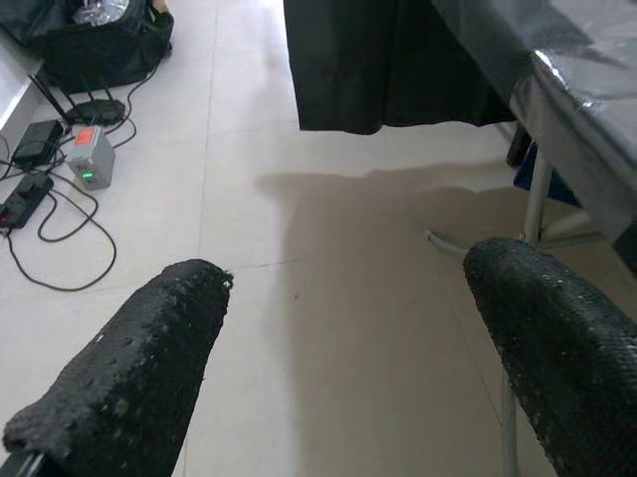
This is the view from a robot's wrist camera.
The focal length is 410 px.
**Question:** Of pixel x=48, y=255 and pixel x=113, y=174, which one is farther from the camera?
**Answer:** pixel x=113, y=174

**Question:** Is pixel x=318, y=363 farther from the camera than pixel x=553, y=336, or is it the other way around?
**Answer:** pixel x=318, y=363

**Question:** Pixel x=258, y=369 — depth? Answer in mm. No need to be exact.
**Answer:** 831 mm

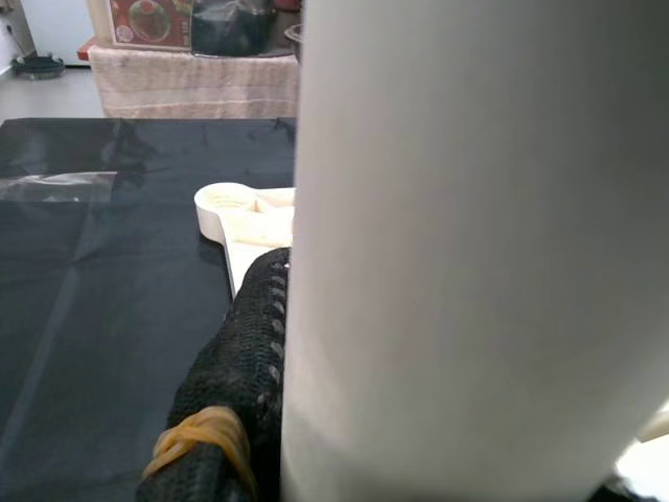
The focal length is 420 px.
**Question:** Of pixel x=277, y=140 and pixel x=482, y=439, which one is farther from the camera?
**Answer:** pixel x=277, y=140

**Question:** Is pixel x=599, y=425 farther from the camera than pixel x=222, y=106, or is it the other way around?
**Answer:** pixel x=222, y=106

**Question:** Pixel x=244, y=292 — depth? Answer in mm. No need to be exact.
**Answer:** 82 mm

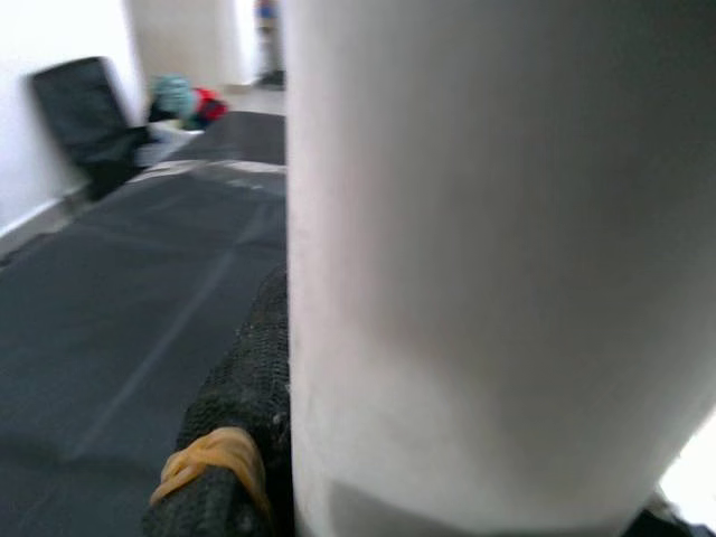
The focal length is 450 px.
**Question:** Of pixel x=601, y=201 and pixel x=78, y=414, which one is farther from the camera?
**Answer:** pixel x=78, y=414

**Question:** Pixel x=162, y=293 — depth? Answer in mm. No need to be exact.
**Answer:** 333 mm

